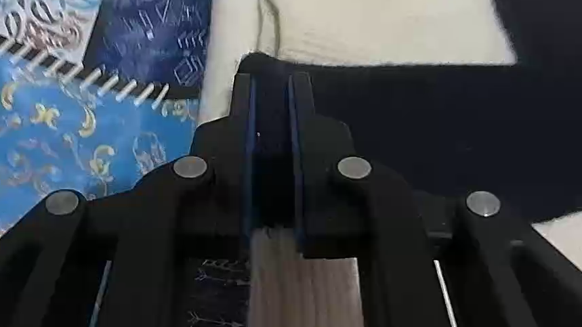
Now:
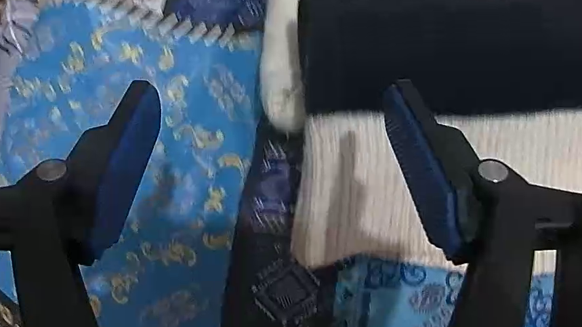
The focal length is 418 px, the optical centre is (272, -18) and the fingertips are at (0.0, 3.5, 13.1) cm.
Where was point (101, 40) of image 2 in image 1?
[11, 98]
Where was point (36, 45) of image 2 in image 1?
out of view
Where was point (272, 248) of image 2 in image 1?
out of view
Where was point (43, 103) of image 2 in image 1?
out of view
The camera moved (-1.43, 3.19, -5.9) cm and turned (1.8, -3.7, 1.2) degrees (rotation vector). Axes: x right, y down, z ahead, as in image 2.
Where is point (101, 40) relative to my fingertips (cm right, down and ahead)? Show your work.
Match in image 1: (11, 98)
Lens distortion: too large to triangulate
Depth ≈ 24.6 cm
Right of the camera ≈ -10.8 cm
Down from the camera ≈ 3.7 cm
From the fingertips = (right, down, depth) − fingertips = (-10.8, 3.7, 24.6) − (0.0, 3.5, 13.1) = (-10.8, 0.2, 11.5) cm
Is that point where the fingertips would close? no
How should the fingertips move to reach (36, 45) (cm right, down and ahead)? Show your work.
Match in image 1: out of view, so can't triangulate
Depth ≈ 24.3 cm
Right of the camera ≈ -15.6 cm
Down from the camera ≈ 4.1 cm
From the fingertips = (right, down, depth) − fingertips = (-15.6, 4.1, 24.3) − (0.0, 3.5, 13.1) = (-15.6, 0.6, 11.2) cm
Is that point where the fingertips would close? no
